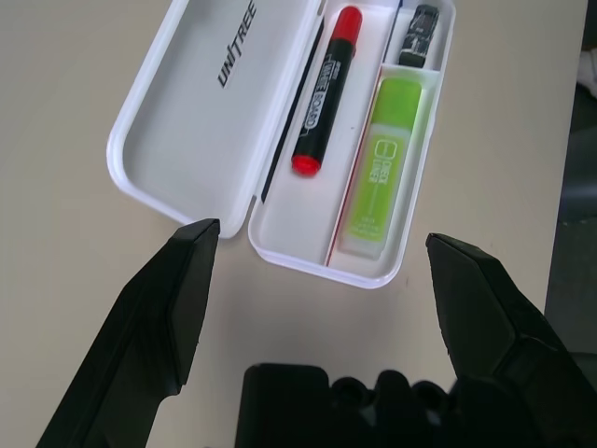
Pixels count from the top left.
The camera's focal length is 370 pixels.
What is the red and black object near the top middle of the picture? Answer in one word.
Marker
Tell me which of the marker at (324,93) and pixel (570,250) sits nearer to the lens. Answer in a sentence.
For the marker at (324,93) versus pixel (570,250), closer to the camera is the marker at (324,93).
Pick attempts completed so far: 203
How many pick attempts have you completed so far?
I have completed 203 pick attempts so far.
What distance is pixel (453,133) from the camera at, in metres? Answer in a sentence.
The camera is separated from pixel (453,133) by 0.222 m.
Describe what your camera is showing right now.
Between my two black gripper fingers, an open white case holding a red and black marker, a green and clear bottle-like item and a small dark item lies on a beige surface.
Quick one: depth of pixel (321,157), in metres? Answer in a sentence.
In this image, the depth of pixel (321,157) is roughly 0.221 m.
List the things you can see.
Open white case, red-capped marker, green and clear item, small dark item, black gripper fingers
